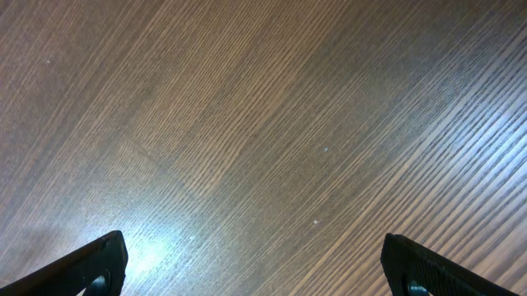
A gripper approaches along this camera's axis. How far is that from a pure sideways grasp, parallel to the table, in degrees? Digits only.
83
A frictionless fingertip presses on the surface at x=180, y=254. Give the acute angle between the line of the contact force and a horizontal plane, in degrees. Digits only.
90
